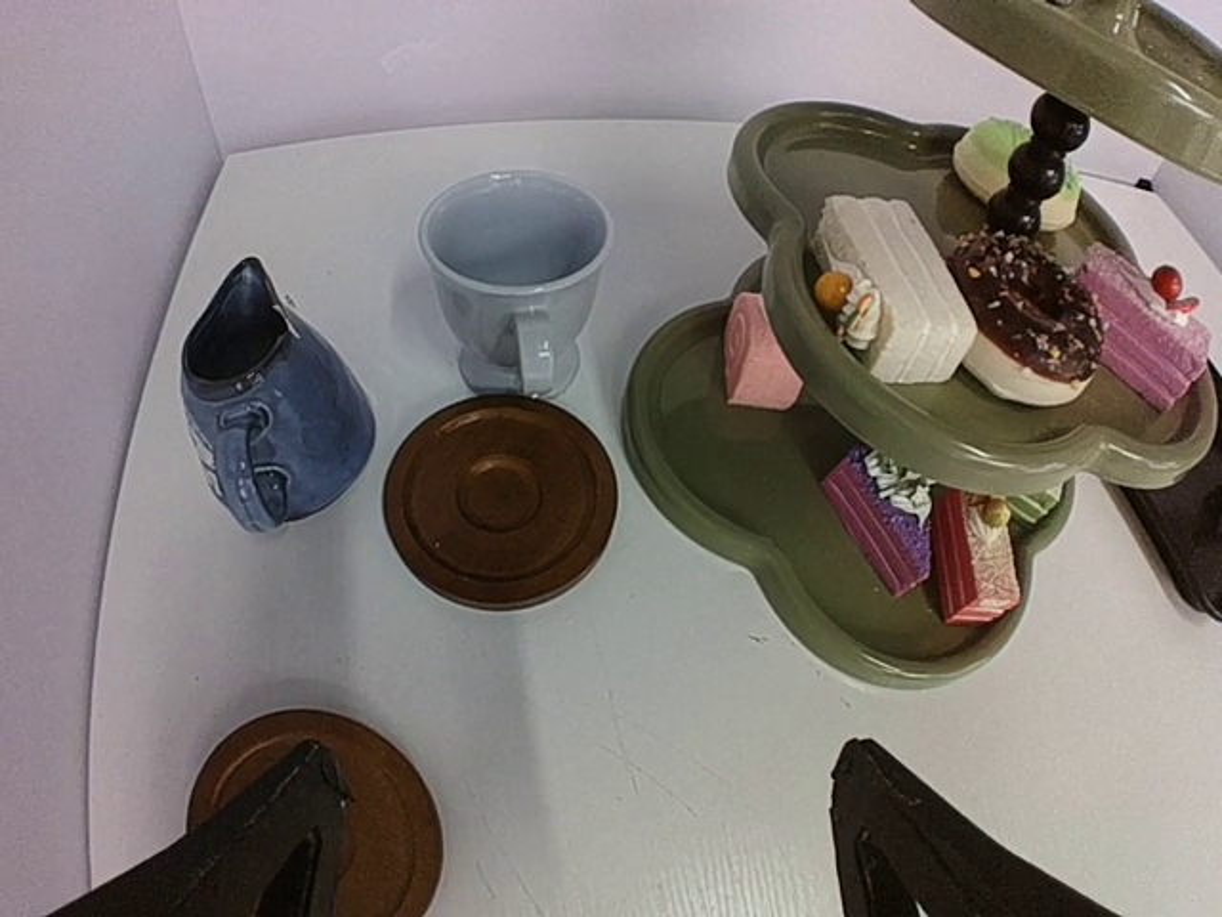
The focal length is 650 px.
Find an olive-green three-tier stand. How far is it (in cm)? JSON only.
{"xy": [764, 478], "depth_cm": 32.3}
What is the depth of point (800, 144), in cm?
27.4
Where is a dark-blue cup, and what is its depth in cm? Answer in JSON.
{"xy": [268, 402], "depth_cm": 24.3}
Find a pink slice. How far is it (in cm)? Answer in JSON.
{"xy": [1142, 329], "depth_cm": 18.6}
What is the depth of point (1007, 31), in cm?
10.0
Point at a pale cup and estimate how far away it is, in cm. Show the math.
Location: (516, 268)
Endpoints: (506, 390), (518, 171)
Size in the image = √((518 − 506)² + (390 − 171)²) = 219 px
Physical size ≈ 11.2 cm
Depth = focal length × physical size ÷ size in the image = 650 × 11.2 ÷ 219 = 33.2 cm
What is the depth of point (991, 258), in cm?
18.6
